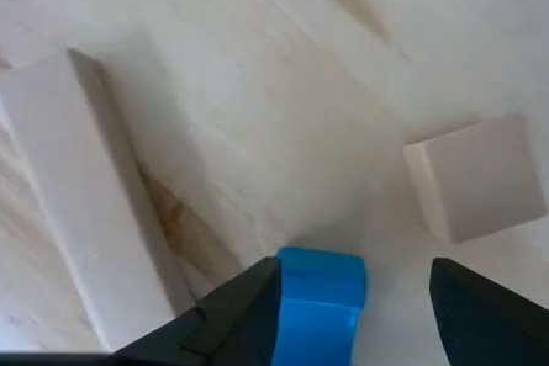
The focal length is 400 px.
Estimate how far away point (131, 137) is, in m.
0.14
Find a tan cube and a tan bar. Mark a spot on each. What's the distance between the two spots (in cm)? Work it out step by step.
Tan cube: at (476, 178), depth: about 11.0 cm
Tan bar: at (77, 194), depth: about 13.0 cm
Difference in the image plane: about 12.4 cm
Depth difference = 13.0 - 11.0 = 2.0 cm
Total distance = sqrt(difference in the image plane^2 + depth difference^2) = sqrt(12.4^2 + 2.0^2) = 12.6 cm
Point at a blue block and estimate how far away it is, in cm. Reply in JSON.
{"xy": [318, 322], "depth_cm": 11.5}
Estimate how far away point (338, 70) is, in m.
0.14
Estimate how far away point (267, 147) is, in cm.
13.9
